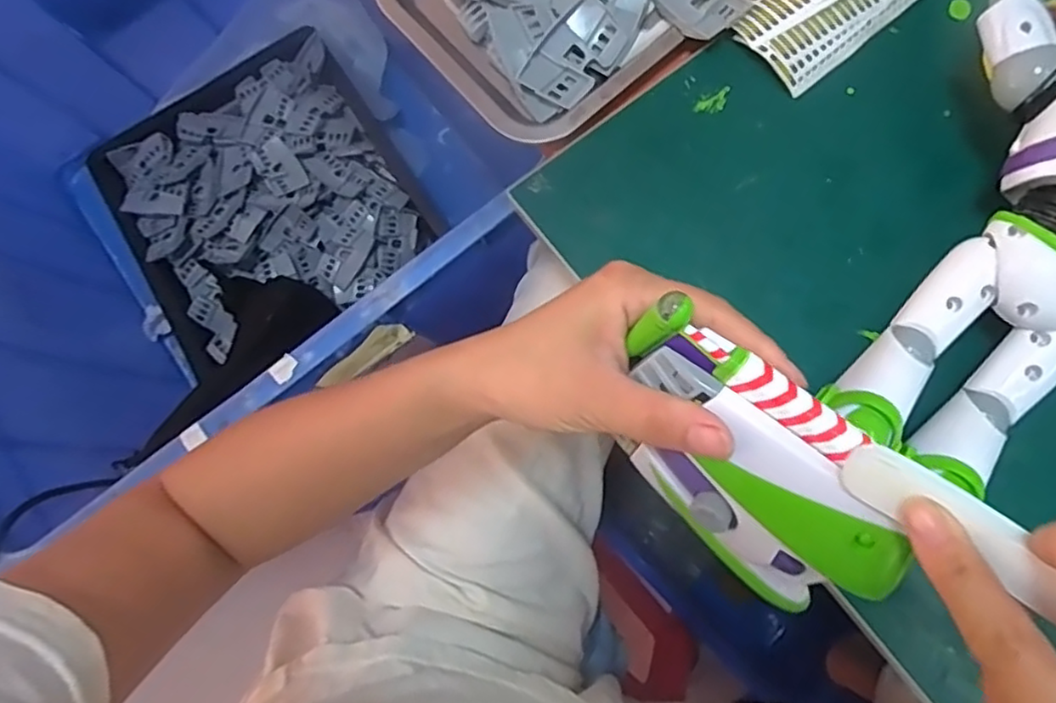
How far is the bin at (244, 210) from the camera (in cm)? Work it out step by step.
Opposite edges: (146, 283), (381, 125)
Actual size ≈ 34.8 cm
Size in pixels = √((381 - 146)² + (283 - 125)²) = 283 px
Focal length ≈ 660 px
Depth = focal length × actual size / size in pixels = 660 × 34.8 / 283 = 81.2 cm
